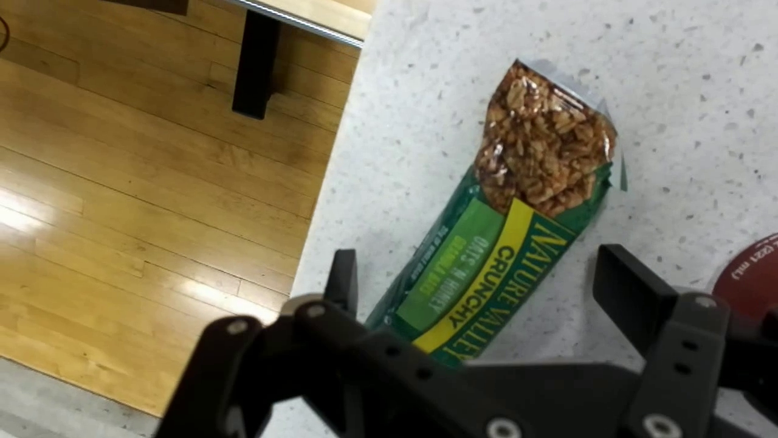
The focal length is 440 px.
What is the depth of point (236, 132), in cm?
107.9
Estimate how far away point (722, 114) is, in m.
0.146
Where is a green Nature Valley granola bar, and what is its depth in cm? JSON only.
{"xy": [525, 201], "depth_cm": 14.2}
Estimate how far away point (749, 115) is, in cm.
14.5
